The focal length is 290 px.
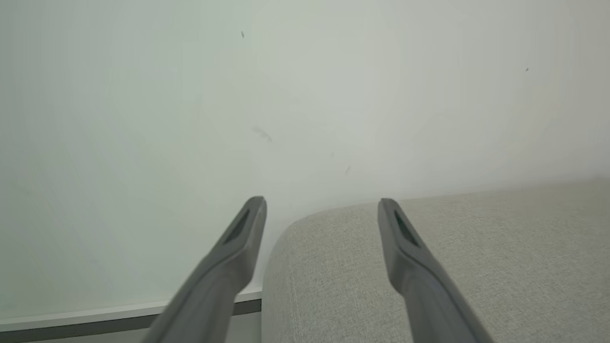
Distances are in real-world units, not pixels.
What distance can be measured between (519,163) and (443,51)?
0.345 meters

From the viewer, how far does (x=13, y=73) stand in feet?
1.405

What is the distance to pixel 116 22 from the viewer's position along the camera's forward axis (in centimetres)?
42.7

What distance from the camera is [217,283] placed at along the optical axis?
2.89 inches

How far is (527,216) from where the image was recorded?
0.359 metres

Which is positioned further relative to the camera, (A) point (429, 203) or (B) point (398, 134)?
(B) point (398, 134)

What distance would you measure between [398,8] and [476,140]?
31.6 centimetres

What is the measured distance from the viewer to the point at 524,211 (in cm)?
37.0

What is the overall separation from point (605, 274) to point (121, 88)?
669mm

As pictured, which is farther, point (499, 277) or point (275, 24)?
point (275, 24)

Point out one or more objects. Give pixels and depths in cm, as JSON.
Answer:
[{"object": "seat", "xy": [478, 282], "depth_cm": 26.4}]

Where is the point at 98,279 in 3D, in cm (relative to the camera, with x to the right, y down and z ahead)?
(-42.0, 21.9, 57.9)

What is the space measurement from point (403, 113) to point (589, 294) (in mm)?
392

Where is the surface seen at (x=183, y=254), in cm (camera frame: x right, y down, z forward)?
(-25.1, 17.1, 58.8)

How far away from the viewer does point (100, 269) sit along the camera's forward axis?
57.2 cm

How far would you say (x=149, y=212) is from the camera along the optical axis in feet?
1.778

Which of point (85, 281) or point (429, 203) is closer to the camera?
point (429, 203)

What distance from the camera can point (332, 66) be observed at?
49.2 centimetres
